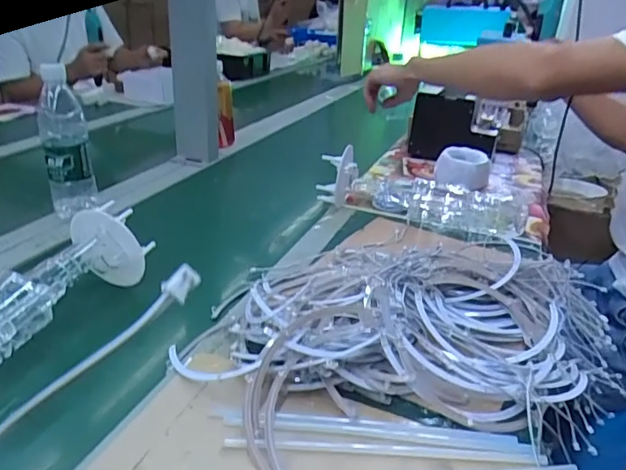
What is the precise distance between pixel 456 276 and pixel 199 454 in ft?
1.12

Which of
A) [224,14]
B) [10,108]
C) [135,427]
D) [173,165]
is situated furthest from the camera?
[224,14]

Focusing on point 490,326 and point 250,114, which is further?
point 250,114

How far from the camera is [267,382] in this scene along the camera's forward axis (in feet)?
1.59

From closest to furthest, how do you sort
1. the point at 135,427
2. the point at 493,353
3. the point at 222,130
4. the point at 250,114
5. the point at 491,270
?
the point at 135,427 < the point at 493,353 < the point at 491,270 < the point at 222,130 < the point at 250,114

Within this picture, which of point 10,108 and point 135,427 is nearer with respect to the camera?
point 135,427

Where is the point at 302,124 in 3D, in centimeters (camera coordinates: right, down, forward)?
(-3.3, -33.0, 154.7)

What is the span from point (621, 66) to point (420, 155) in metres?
0.51

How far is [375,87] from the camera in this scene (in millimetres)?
951

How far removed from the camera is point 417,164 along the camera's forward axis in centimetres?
113.0

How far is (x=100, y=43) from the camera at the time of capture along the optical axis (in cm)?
161.2

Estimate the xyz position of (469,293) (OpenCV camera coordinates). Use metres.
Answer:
(0.182, 0.068, 0.603)

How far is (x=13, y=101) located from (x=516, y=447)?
1540 mm

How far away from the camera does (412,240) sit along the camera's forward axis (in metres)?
0.80

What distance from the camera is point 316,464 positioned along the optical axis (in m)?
0.42

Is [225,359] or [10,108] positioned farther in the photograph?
[10,108]

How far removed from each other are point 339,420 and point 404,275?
7.89 inches

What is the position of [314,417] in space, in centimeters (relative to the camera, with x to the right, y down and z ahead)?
(0.1, 16.1, 45.6)

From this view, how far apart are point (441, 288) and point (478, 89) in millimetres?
249

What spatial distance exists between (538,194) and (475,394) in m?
0.65

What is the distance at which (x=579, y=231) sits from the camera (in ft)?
3.85

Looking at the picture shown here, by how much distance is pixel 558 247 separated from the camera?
3.816 ft

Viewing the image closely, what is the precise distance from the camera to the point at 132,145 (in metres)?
1.60
